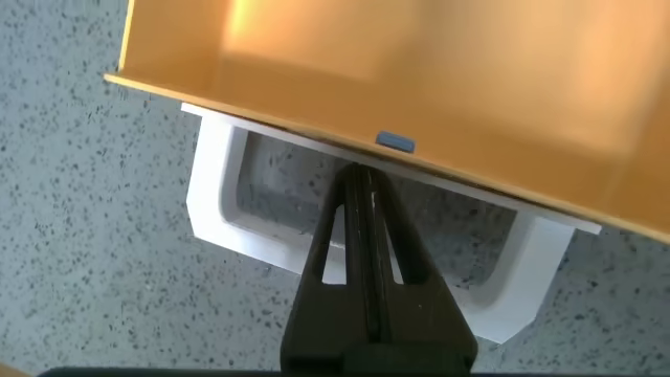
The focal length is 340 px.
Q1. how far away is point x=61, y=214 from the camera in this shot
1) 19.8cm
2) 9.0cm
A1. 1

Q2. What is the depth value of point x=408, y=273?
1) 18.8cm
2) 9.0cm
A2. 2

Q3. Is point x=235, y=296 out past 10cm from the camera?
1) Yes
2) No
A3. 1

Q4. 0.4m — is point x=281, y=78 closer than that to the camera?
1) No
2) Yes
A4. 2

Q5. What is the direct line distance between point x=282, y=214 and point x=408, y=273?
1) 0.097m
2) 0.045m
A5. 1

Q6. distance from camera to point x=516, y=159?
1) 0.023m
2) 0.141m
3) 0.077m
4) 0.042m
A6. 2

